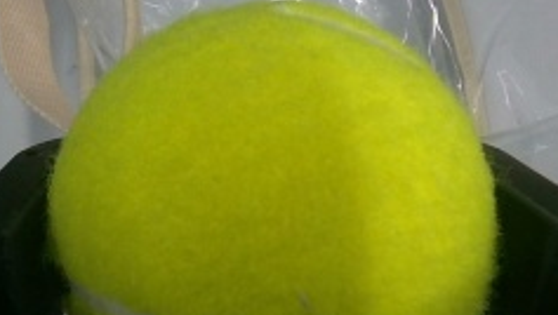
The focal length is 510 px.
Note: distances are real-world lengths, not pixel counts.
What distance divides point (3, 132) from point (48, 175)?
10.70 inches

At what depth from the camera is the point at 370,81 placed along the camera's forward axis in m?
0.076

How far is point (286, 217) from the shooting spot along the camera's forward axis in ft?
0.214

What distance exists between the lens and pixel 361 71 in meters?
0.076

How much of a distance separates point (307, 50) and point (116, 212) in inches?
1.41

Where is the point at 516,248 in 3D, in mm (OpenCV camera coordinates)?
(37, 14, 85)

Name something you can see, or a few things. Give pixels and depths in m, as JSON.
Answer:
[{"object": "ball", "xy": [267, 222], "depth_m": 0.065}]

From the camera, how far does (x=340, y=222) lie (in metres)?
0.066

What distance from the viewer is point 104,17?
0.337 m

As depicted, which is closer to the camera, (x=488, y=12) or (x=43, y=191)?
(x=43, y=191)

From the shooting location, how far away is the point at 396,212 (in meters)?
0.069

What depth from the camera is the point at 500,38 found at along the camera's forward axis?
357 mm

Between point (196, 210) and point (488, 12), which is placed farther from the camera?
point (488, 12)

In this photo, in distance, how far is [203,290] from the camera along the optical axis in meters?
0.063

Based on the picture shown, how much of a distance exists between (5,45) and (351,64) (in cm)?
13.8

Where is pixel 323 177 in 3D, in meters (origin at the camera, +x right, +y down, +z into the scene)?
(0.006, 0.003, 0.067)

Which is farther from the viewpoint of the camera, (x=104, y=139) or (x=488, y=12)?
(x=488, y=12)
